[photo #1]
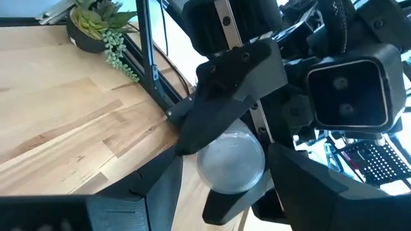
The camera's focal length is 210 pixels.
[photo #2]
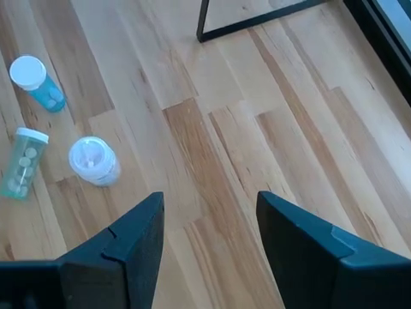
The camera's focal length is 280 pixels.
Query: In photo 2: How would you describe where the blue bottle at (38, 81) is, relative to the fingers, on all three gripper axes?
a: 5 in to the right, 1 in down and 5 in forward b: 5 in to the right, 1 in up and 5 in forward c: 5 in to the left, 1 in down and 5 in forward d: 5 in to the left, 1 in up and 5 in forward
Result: d
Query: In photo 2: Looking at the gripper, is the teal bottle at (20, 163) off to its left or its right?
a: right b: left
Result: b
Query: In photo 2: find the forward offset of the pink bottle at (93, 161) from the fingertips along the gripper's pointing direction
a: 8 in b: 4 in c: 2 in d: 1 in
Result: b
